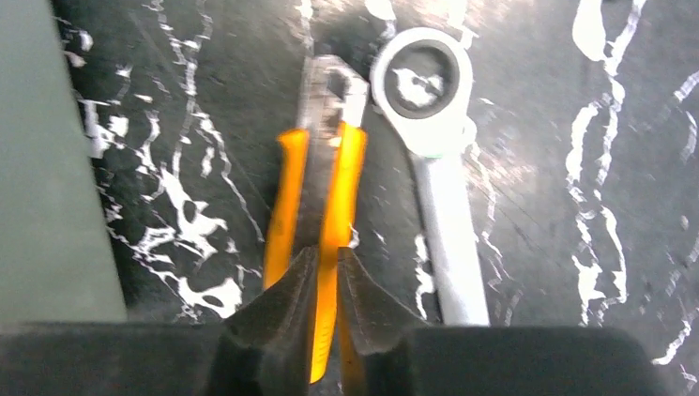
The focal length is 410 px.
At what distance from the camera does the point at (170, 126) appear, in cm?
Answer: 15.0 centimetres.
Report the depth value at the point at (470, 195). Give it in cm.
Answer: 15.8 centimetres.
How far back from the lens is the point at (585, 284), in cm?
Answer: 17.1 centimetres.
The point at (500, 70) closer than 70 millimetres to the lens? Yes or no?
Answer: No.
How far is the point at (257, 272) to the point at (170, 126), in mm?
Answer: 68 millimetres.
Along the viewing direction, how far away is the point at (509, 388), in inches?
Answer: 1.2 inches.
